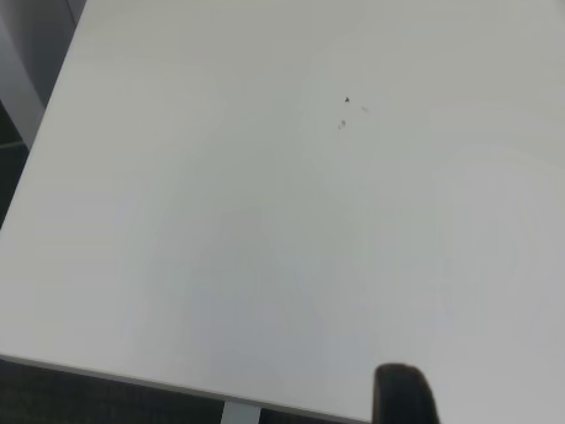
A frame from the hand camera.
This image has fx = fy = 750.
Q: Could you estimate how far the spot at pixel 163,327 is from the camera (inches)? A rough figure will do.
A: approx. 19 inches
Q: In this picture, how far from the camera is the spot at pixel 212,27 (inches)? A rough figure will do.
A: approx. 24 inches
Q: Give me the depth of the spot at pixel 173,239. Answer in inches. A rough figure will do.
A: approx. 20 inches
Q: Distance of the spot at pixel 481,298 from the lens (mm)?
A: approx. 497 millimetres
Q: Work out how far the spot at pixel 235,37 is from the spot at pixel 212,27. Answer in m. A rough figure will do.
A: approx. 0.02 metres
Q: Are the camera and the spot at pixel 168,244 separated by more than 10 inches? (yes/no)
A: yes
